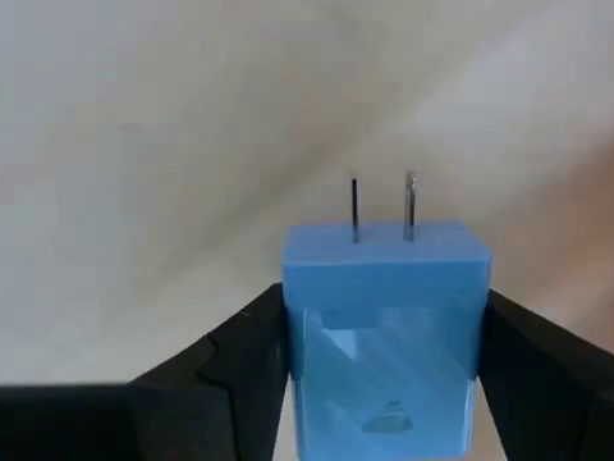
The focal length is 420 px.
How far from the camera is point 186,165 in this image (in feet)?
0.385

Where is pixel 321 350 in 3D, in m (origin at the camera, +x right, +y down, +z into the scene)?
(0.003, 0.026, 0.091)

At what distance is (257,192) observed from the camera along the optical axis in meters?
0.120

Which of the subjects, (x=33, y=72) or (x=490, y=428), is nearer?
(x=33, y=72)

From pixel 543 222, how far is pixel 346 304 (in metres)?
0.076

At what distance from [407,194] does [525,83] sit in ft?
0.147

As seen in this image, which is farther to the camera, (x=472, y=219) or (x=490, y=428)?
(x=490, y=428)

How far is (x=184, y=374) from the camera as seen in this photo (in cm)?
6.3

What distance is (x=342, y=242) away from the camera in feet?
0.335

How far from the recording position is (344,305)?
0.289ft

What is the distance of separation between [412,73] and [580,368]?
0.271 ft

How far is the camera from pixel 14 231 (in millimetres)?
122

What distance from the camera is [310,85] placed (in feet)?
0.367

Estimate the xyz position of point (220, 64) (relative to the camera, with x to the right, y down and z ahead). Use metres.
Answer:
(-0.022, -0.043, 0.110)

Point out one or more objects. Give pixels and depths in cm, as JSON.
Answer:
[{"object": "light-blue plug block", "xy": [386, 325], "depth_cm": 8.9}]

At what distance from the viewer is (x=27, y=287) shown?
4.97 inches

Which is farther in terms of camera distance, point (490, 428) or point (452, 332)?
point (490, 428)

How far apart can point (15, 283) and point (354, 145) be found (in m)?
0.105
